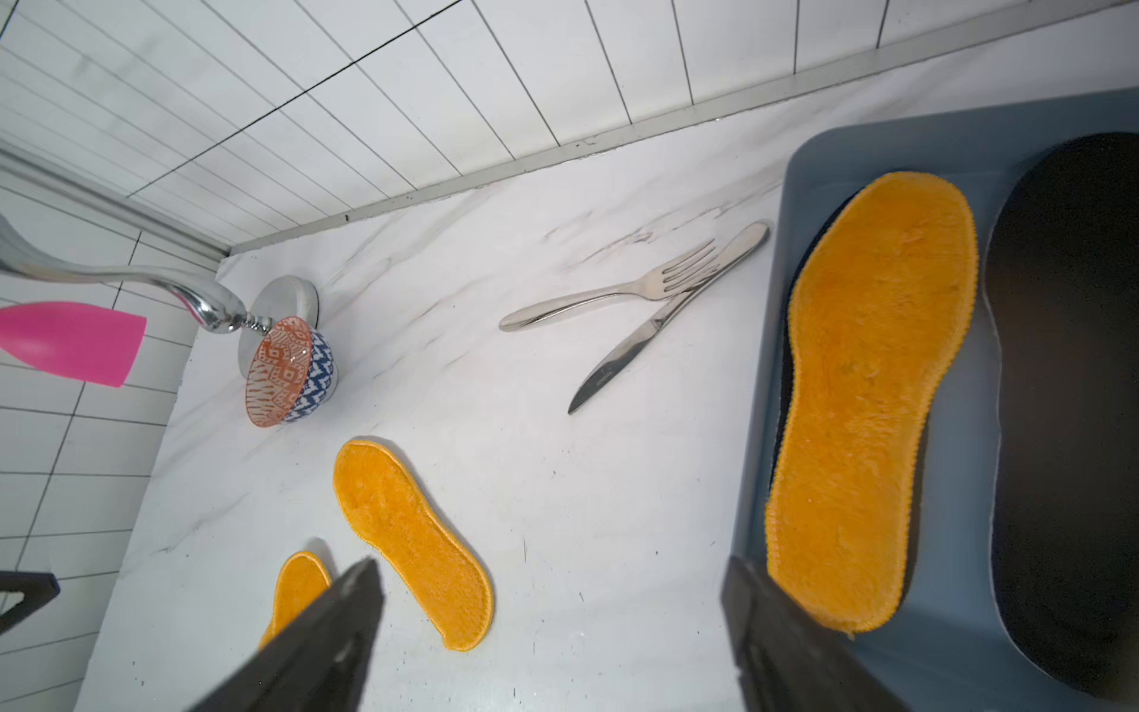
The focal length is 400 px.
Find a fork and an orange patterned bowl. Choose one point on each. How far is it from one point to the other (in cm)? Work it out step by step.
Fork: at (666, 280), depth ~ 30.6 cm
Orange patterned bowl: at (306, 366), depth ~ 41.2 cm
Offset across the image ~ 34.8 cm
Depth offset = 41.2 - 30.6 = 10.6 cm
Straight-line distance = sqrt(offset across the image**2 + depth offset**2) = sqrt(34.8**2 + 10.6**2) = 36.4 cm
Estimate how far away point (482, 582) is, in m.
0.312
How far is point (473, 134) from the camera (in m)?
0.431
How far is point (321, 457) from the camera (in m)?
0.451
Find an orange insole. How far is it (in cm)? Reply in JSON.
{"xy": [389, 515], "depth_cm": 37.0}
